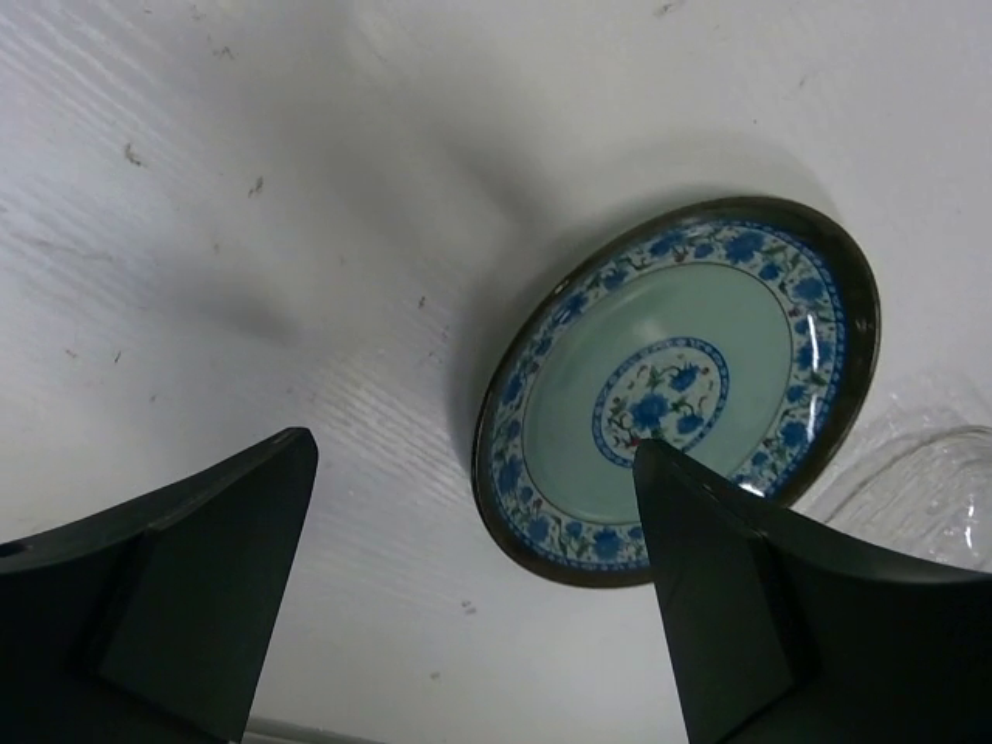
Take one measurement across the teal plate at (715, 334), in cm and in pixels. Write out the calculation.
Real span ≈ 14.4 cm
Edges: (477, 495), (872, 278)
Span in pixels = √((872 − 477)² + (495 − 278)²) = 451 px
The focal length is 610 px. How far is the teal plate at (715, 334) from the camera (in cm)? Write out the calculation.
Distance from the camera = focal length × real span ÷ span in pixels = 610 × 14.4 ÷ 451 = 19.5 cm
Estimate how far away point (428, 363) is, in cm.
18.0
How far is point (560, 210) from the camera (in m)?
0.17
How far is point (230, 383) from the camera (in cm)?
16.5
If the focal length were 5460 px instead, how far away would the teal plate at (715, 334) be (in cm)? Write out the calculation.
Distance from the camera = focal length × real span ÷ span in pixels = 5460 × 14.4 ÷ 451 = 174.3 cm
